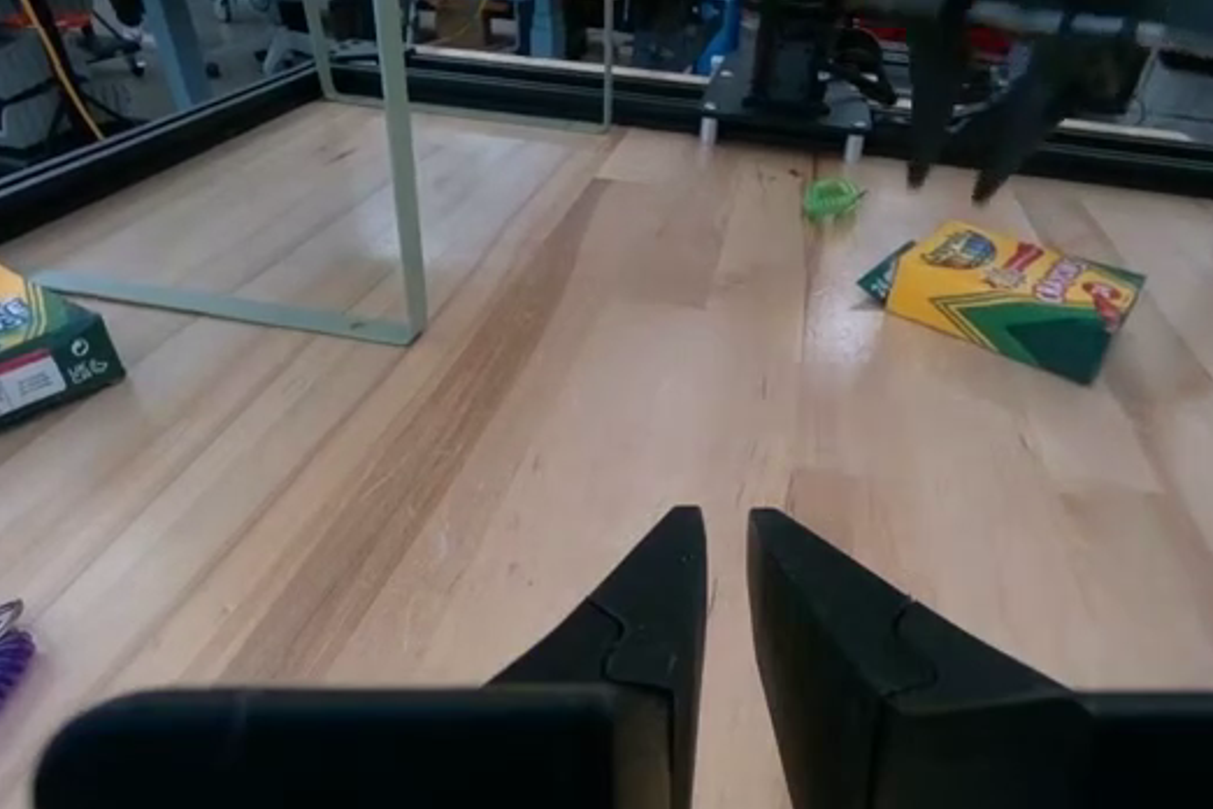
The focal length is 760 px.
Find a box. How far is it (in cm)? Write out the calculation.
Position in the image: (1035, 303)
Opposite edges: (895, 252), (1116, 331)
Apparent size = √((1116 − 895)² + (331 − 252)²) = 235 px
True size ≈ 10.0 cm
Depth = focal length × true size / apparent size = 760 × 10.0 / 235 = 32.3 cm
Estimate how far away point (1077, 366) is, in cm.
32.3
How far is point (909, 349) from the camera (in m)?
0.337
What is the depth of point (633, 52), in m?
2.402
